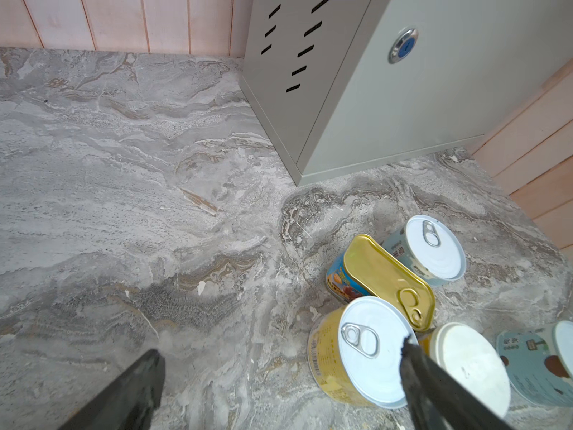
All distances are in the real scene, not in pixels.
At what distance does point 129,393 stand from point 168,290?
0.162m

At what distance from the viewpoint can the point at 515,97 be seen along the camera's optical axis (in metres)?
0.477

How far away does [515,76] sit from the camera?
1.308 ft

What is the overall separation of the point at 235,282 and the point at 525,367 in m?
0.332

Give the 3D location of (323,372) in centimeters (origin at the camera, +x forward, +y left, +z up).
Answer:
(20.2, -3.1, -12.5)

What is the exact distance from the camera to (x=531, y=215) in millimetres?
550

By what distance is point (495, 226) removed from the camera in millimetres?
439

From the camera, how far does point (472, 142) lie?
577 millimetres

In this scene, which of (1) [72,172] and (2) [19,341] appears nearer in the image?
(2) [19,341]

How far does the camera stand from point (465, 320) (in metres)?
0.311

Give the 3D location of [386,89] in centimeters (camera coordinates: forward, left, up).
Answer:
(26.2, -10.6, 12.4)

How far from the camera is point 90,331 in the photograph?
7.36 inches

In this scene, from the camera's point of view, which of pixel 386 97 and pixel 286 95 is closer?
pixel 386 97

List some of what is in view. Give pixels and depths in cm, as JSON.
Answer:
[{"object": "gold-topped rectangular tin", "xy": [386, 278], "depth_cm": 24.3}, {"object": "counter", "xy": [373, 197], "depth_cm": 37.6}, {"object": "yellow can", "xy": [352, 357], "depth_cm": 18.2}]

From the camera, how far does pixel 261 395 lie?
0.201m

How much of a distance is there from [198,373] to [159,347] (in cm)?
3.9

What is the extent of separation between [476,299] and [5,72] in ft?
2.171
